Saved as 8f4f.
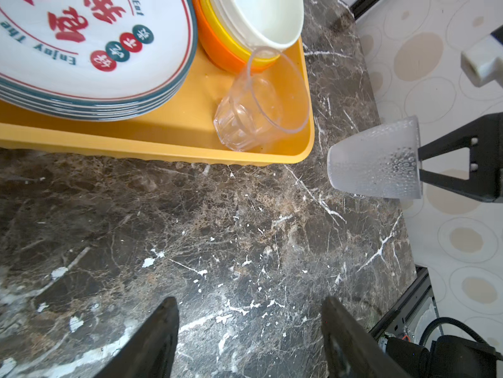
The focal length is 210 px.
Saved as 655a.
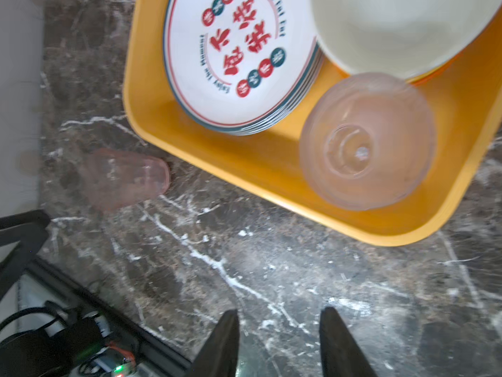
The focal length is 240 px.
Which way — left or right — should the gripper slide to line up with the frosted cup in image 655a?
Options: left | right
right
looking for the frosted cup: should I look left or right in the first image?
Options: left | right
right
